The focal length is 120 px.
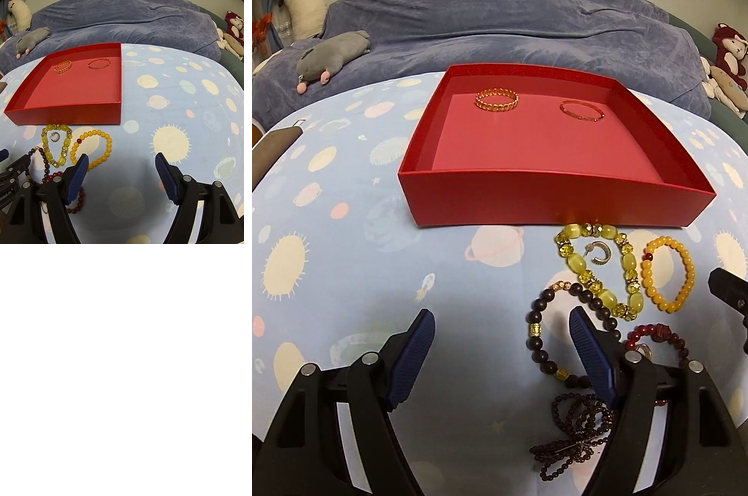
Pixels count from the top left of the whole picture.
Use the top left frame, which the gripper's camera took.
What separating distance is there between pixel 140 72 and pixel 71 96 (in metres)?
0.170

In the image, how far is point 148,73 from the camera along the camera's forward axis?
0.856ft

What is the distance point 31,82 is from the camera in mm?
226

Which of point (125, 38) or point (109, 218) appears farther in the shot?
point (125, 38)

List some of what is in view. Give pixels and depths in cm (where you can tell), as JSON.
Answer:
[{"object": "thin gold bangle", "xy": [99, 63]}, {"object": "yellow-green bead bracelet", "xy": [56, 144]}, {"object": "red tray", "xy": [65, 114], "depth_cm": 15.8}, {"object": "red bead bracelet", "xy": [79, 203]}, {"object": "pale blue planet-print cloth", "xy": [178, 112], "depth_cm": 19.7}, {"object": "gold chain bangle", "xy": [63, 67]}]

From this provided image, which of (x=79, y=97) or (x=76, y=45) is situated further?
(x=76, y=45)

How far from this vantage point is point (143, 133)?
0.177m

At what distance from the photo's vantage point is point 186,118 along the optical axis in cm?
19.1

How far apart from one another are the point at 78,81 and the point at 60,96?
0.193ft

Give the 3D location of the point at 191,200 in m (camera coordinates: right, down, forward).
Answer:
(0.042, 0.047, 0.049)

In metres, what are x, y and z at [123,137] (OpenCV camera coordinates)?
(0.003, 0.024, 0.174)

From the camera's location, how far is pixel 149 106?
8.07 inches

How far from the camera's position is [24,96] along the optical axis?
0.206m

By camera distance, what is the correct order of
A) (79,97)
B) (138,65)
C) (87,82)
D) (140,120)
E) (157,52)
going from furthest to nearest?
1. (157,52)
2. (138,65)
3. (87,82)
4. (79,97)
5. (140,120)

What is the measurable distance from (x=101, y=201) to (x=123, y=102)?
0.543 feet

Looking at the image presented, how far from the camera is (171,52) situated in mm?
348

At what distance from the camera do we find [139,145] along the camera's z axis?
0.167 m

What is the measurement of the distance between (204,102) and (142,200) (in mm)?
236
